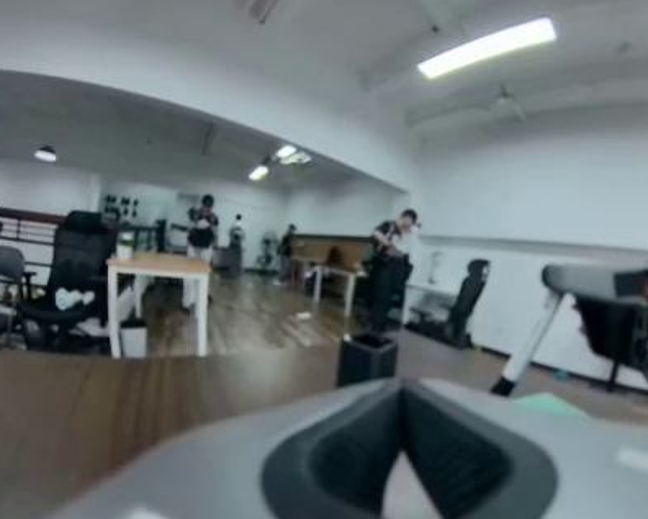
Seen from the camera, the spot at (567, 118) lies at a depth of 1.70 meters.
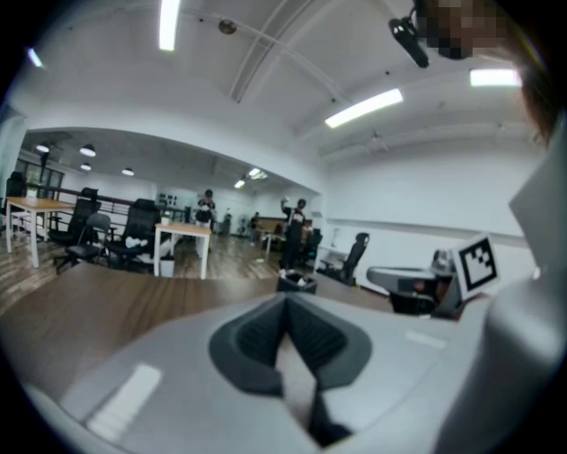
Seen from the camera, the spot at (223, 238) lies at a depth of 5.77 meters.
